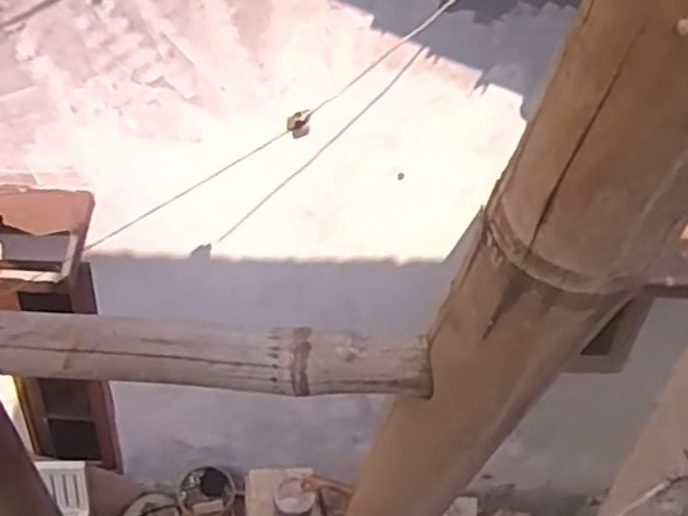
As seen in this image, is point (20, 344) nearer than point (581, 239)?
No

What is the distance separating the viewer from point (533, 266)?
30.8 centimetres

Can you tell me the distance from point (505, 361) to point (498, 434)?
0.276ft

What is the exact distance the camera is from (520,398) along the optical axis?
39.5cm

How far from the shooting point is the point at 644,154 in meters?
0.241

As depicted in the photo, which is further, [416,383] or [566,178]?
[416,383]

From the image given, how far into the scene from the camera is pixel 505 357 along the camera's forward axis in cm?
36.8

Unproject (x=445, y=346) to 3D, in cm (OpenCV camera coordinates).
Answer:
(5.0, 4.4, 40.1)

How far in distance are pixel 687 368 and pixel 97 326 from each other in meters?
0.691

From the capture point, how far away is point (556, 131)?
26.2 cm

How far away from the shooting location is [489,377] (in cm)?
39.5

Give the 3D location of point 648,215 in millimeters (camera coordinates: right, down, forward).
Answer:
(101, -14, 267)

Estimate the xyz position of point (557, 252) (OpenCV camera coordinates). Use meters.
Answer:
(0.078, -0.002, 0.292)

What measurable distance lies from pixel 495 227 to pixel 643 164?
8.2 centimetres

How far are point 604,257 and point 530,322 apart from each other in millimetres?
54

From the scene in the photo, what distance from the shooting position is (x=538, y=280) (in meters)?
0.312

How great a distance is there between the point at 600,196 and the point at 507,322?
0.310 feet

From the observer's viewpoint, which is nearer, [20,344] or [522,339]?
[522,339]

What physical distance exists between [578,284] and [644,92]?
0.098 meters

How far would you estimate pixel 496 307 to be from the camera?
343 millimetres

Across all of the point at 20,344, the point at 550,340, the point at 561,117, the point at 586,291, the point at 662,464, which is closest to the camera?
the point at 561,117

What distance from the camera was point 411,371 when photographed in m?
0.430

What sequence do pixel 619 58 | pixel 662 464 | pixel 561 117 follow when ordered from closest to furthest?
pixel 619 58 < pixel 561 117 < pixel 662 464
